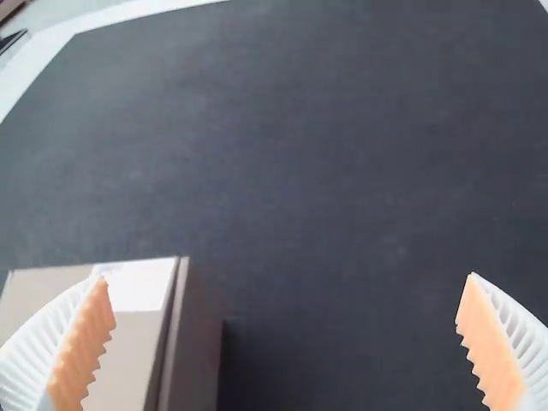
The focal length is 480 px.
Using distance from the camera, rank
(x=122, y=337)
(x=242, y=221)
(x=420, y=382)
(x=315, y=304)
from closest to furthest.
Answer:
1. (x=122, y=337)
2. (x=420, y=382)
3. (x=315, y=304)
4. (x=242, y=221)

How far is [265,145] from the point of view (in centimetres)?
51.0

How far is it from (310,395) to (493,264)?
184 millimetres

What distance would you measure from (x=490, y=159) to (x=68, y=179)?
500mm

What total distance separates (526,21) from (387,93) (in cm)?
33.0

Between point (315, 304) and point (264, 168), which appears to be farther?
point (264, 168)

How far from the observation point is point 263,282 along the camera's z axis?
396 millimetres

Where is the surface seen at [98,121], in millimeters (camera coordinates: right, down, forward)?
(-265, -138, 628)

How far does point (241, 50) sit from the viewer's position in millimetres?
662

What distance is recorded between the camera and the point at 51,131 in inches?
25.48

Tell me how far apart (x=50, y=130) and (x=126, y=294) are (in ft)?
1.557

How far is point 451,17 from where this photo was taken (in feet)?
2.068

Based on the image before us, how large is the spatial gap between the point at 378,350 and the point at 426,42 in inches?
17.67

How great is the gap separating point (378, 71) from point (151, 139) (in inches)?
11.71

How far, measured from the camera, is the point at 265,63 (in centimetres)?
62.4

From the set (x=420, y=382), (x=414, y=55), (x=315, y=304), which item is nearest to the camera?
(x=420, y=382)

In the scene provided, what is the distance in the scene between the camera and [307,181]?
46.2 cm

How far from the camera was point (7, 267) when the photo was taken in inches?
18.69

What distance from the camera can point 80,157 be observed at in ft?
1.895

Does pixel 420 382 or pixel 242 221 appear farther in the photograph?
pixel 242 221

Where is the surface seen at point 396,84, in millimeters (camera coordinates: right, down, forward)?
(140, -160, 539)

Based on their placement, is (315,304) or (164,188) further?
(164,188)

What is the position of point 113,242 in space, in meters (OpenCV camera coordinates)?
(-0.173, 0.028, 0.463)
